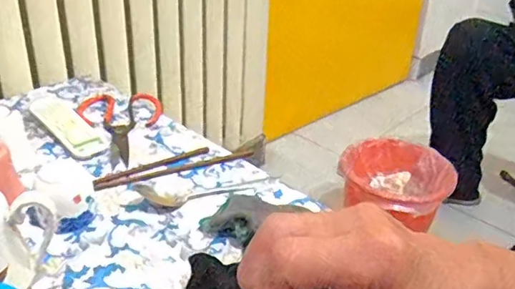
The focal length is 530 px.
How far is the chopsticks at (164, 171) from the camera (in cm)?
66.7
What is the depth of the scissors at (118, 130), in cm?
73.9
